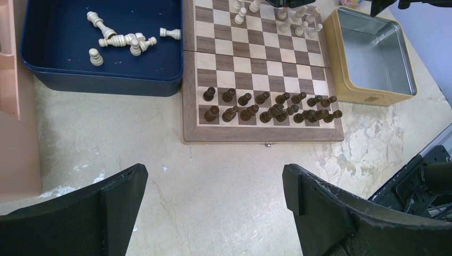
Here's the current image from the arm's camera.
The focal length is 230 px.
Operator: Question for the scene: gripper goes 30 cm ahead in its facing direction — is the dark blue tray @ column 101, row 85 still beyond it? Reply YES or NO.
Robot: NO
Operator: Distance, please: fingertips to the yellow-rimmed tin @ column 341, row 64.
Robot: ~38.2 cm
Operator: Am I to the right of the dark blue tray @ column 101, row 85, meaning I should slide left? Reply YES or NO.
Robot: YES
